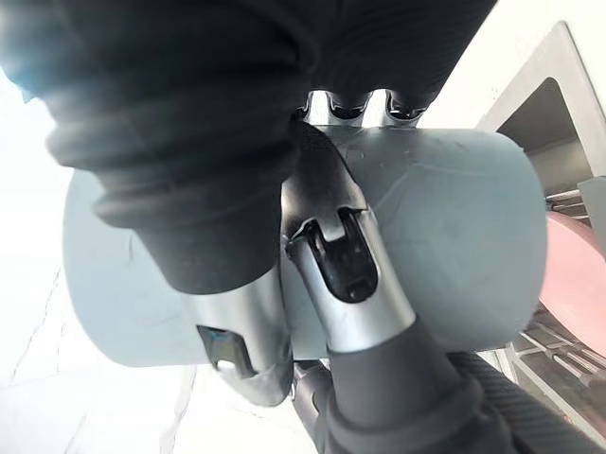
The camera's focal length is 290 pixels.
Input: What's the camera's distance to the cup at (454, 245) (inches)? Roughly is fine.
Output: Somewhere near 3 in.
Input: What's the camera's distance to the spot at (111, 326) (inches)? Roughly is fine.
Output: Somewhere near 3 in.
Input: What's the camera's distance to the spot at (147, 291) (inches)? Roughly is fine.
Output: Somewhere near 3 in.
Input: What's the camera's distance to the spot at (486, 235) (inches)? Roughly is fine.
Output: Somewhere near 3 in.
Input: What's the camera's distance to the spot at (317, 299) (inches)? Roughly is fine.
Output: Somewhere near 3 in.
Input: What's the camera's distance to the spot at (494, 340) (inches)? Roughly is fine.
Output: Somewhere near 4 in.
